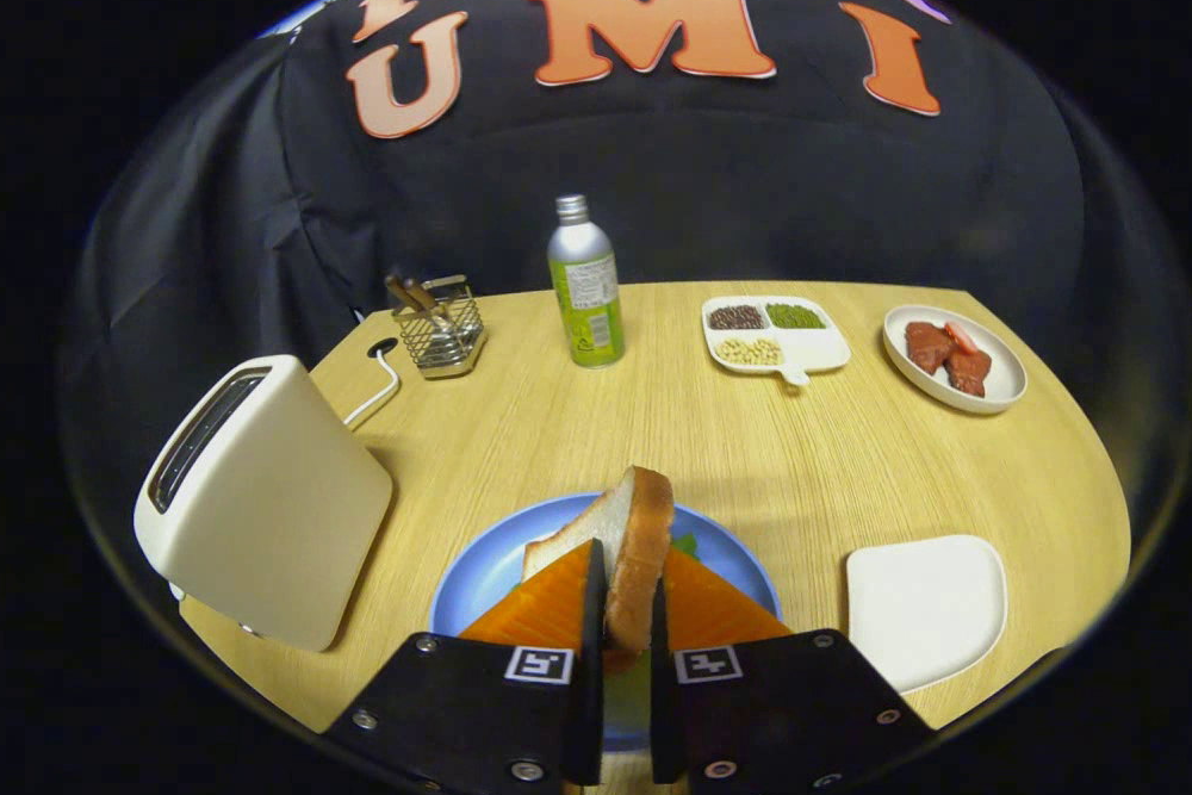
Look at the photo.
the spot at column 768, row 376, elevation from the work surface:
0.0 centimeters.
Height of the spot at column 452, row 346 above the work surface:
3.6 centimeters.
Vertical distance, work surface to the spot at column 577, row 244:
15.2 centimeters.
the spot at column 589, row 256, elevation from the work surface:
13.9 centimeters.
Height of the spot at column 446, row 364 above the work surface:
2.1 centimeters.
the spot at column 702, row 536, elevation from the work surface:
2.4 centimeters.
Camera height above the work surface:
25.5 centimeters.
